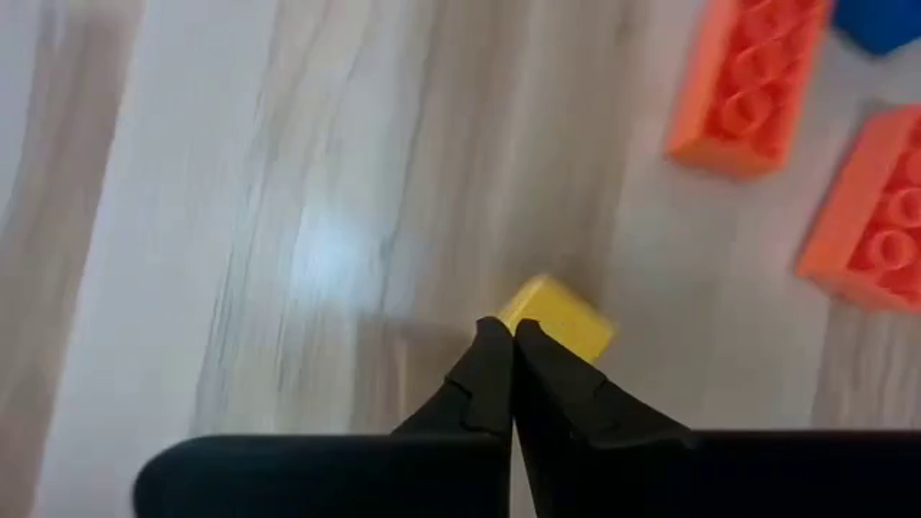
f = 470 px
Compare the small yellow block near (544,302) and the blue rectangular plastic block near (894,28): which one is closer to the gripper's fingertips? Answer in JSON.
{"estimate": "small yellow block"}
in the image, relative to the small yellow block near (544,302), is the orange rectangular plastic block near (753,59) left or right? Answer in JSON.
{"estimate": "right"}
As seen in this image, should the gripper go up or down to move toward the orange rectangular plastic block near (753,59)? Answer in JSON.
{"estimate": "up"}
